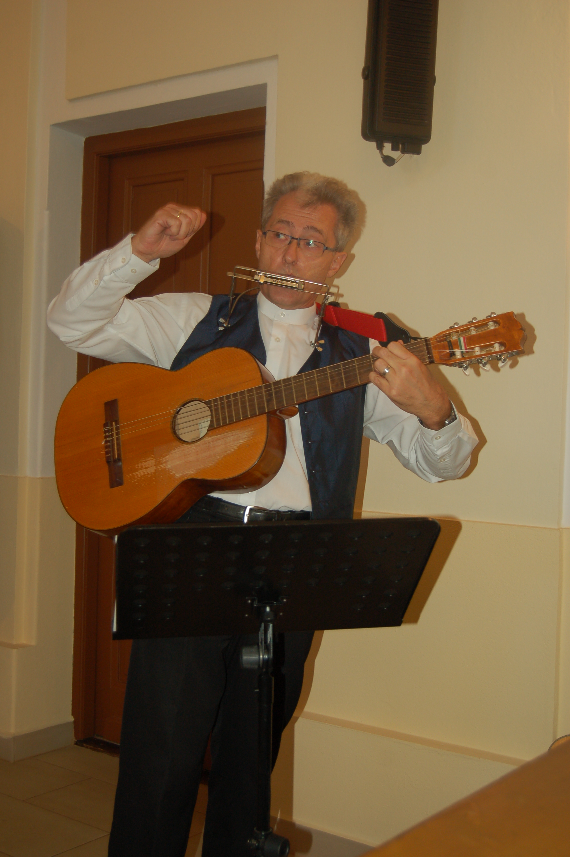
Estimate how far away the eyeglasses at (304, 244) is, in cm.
233.0
